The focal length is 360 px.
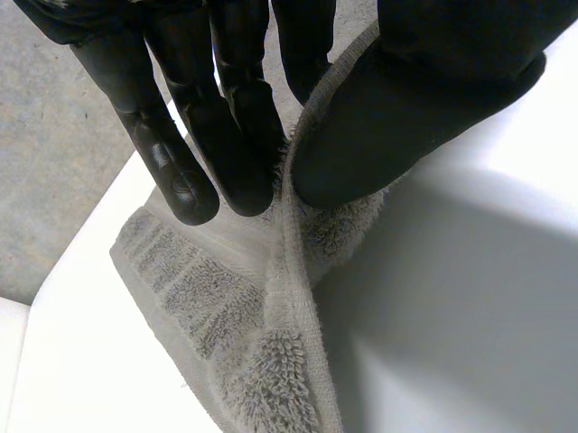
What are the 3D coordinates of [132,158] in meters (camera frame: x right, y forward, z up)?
(-0.298, 0.669, 0.116)

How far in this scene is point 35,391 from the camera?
42.3 centimetres

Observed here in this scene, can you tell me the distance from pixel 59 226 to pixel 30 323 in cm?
17.5

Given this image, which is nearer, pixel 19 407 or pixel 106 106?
pixel 19 407

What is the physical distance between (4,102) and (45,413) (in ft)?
1.592

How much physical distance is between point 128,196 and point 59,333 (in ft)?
0.717

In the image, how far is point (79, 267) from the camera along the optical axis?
0.555 meters

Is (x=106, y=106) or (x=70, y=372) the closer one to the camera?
(x=70, y=372)

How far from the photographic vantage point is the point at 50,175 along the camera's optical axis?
0.628 metres

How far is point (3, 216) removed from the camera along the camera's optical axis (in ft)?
2.004

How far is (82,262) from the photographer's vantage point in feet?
1.828

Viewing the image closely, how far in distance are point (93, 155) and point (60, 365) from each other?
1.273 feet

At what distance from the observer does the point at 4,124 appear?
57.7 cm

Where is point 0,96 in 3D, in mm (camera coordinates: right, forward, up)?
(-464, 564, 197)

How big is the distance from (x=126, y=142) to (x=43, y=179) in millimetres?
155

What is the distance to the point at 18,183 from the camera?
60.8 centimetres

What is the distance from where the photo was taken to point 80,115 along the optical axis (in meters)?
0.625

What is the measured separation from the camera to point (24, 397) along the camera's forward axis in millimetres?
433

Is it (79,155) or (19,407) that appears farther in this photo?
(79,155)

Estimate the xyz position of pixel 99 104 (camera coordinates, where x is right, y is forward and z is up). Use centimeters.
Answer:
(-34.3, 63.5, 20.9)

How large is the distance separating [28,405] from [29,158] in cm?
40.2
